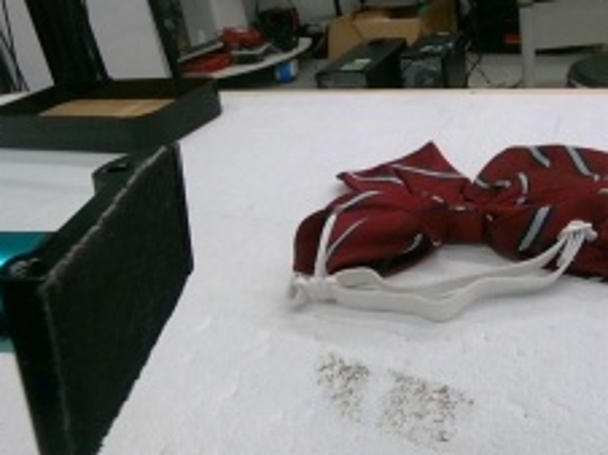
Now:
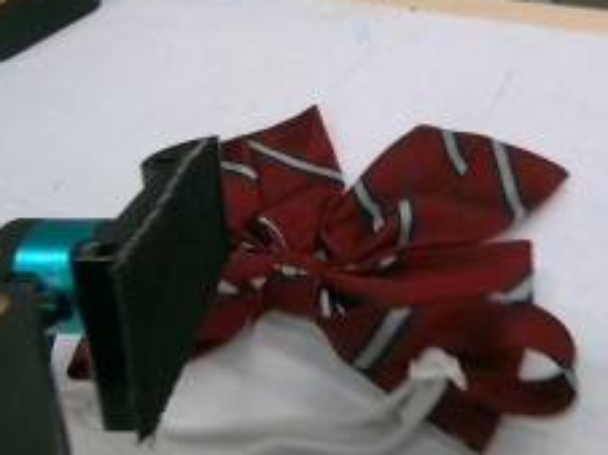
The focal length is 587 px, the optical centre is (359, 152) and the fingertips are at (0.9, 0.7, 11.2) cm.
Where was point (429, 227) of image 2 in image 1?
[540, 183]
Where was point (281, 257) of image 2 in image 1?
[450, 204]
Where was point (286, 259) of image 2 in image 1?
[455, 204]
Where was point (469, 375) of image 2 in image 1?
[598, 230]
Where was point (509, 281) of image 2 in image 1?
[607, 186]
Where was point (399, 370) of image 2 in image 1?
[550, 241]
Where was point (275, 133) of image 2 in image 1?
[408, 159]
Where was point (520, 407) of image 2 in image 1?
out of view
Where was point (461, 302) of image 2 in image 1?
[582, 197]
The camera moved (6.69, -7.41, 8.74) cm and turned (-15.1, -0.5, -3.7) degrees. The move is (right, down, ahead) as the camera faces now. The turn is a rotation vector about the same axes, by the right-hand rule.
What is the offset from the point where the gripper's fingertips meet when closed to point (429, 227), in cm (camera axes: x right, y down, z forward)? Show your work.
Match in image 1: (540, 183)
Lens distortion: small
Corrected for the turn = (540, 183) rotated by (15.1, 0.5, 3.7) degrees = (552, 39)
Disparity in y = 39 - 227 = -188 px
Pixels from centre = 39 - 152 = -113 px
Depth = (focal length × move down - pixels from centre × move ahead) / disparity = (587 × (-7.41) - (-113) × 8.74) / (-188) = (-4349.67 - (-987.62)) / (-188) = -3362.05 / (-188) = 17.9 cm
Right of the camera = (x - centre x) × depth / focal length = (429 - 359) × 17.9 / 587 = 2.1 cm
Down from the camera = (y - centre y) × depth / focal length = (227 - 152) × 17.9 / 587 = 2.3 cm
From the fingertips = (right, down, depth) - fingertips = (2.1, 2.3, 17.9) - (0.9, 0.7, 11.2) = (1.2, 1.6, 6.7) cm
Would the fingertips close on that exact spot? no
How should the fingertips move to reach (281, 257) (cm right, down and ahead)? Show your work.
Match in image 1: (450, 204)
Lens distortion: small
Corrected for the turn = (450, 204) rotated by (15.1, 0.5, 3.7) degrees = (458, 54)
Disparity in y = 54 - 257 = -203 px
Pixels from centre = 54 - 152 = -98 px
Depth = (focal length × move down - pixels from centre × move ahead) / disparity = (587 × (-7.41) - (-98) × 8.74) / (-203) = (-4349.67 - (-856.52)) / (-203) = -3493.15 / (-203) = 17.2 cm
Right of the camera = (x - centre x) × depth / focal length = (281 - 359) × 17.2 / 587 = -2.3 cm
Down from the camera = (y - centre y) × depth / focal length = (257 - 152) × 17.2 / 587 = 3.1 cm
From the fingertips = (right, down, depth) - fingertips = (-2.3, 3.1, 17.2) - (0.9, 0.7, 11.2) = (-3.2, 2.4, 6.0) cm
Would the fingertips close on that exact spot? no
